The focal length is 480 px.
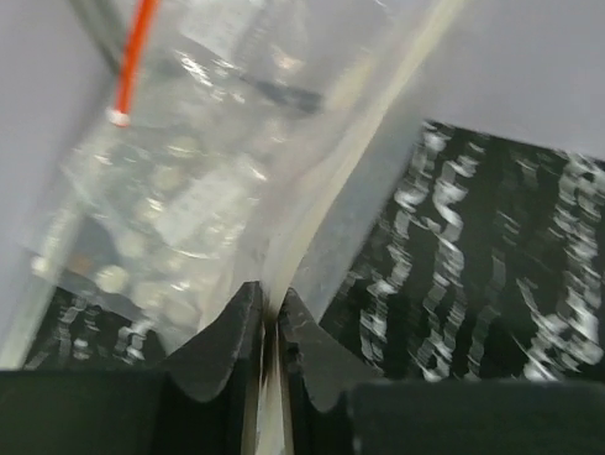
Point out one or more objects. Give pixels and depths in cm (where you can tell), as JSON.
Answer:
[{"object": "red strip", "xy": [145, 22]}, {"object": "zip-top bag", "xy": [157, 234], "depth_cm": 48.5}]

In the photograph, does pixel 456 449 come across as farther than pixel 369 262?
No

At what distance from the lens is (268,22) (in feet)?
1.39

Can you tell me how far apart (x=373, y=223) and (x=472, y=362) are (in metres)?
0.17

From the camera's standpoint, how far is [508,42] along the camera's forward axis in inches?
16.62

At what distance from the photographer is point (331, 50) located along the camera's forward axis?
45.1 centimetres

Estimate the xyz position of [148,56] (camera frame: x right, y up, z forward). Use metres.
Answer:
(-0.158, 0.175, 0.487)

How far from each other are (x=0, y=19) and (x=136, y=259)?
0.797 feet

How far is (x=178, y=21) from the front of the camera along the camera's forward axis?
43.8 cm

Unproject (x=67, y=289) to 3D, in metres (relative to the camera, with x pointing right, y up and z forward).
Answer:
(-0.247, -0.066, 0.490)

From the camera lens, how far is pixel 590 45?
401 mm

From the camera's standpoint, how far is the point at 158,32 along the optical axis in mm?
458

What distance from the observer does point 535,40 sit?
0.41 meters

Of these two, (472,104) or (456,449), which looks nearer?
(456,449)

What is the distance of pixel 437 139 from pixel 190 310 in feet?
1.07

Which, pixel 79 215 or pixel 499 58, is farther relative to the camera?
pixel 79 215

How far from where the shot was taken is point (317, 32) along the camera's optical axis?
1.426 feet

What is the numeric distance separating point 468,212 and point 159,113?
1.117 feet
